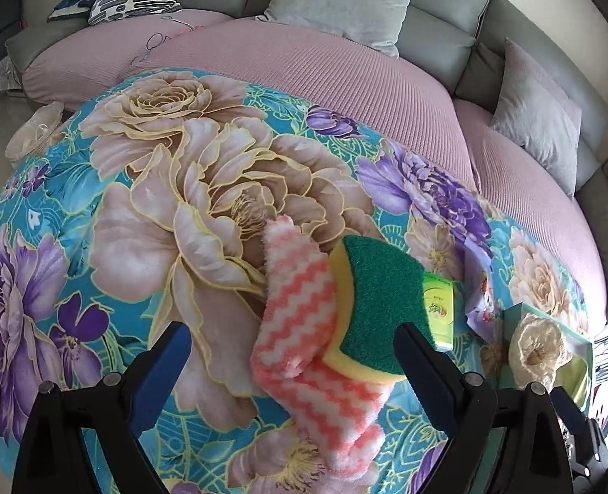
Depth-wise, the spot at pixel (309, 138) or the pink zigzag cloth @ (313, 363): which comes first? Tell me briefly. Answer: Closer: the pink zigzag cloth @ (313, 363)
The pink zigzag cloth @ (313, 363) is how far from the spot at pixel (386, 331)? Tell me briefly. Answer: About 5.0 centimeters.
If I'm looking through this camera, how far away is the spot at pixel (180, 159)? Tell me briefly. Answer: The camera is 22.3 centimeters from the spot at pixel (180, 159).
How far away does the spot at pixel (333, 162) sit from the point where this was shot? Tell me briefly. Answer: Close to 27.0 centimeters.
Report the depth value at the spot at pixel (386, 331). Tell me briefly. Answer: 14.3 centimeters, roughly.
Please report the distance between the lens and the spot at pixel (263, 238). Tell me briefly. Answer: 19.8 centimeters, roughly.
